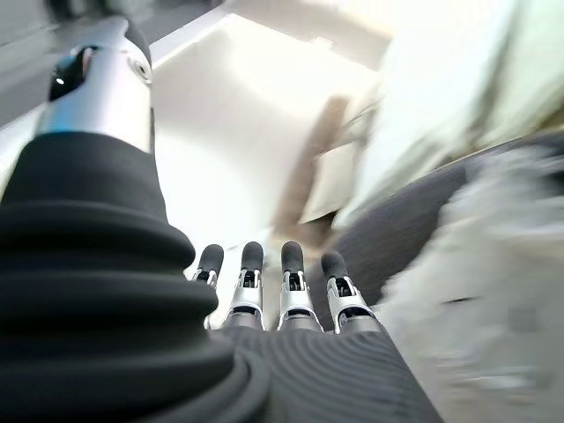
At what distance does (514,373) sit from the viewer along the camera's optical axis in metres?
0.20

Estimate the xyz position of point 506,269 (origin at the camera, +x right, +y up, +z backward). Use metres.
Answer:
(0.204, -0.060, -0.231)

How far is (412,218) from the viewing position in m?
0.39

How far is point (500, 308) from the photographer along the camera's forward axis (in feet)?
0.73

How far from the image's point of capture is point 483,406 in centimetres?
20.0

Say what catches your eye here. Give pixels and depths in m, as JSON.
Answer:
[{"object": "cushion", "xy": [475, 291], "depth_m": 0.239}]

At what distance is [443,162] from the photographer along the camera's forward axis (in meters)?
1.19

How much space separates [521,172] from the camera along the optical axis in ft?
0.94

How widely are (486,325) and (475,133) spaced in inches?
37.93

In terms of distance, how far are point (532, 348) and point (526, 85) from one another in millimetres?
958

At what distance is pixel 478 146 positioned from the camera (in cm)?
96.7

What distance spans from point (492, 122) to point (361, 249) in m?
0.84

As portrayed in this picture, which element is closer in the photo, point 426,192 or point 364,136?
point 426,192

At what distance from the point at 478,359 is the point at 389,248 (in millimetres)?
209

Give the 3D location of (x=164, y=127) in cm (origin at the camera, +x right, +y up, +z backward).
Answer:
(-73.7, 53.3, -213.0)

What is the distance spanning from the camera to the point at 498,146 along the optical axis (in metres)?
0.33

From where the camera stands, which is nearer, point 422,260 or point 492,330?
point 492,330

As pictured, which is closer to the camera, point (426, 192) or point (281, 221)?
point (426, 192)
